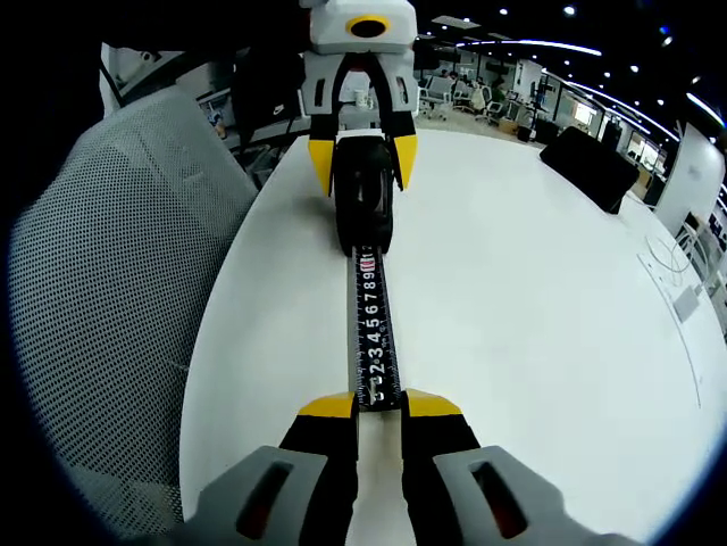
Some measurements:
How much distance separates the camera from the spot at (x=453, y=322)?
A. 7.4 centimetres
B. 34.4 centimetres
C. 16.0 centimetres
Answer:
C
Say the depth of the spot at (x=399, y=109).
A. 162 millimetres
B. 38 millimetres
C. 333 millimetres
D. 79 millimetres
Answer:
A
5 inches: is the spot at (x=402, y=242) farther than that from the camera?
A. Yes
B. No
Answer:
A
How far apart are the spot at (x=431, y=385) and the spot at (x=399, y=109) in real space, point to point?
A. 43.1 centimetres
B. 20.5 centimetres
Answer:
B
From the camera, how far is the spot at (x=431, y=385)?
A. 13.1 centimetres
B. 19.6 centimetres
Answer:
A
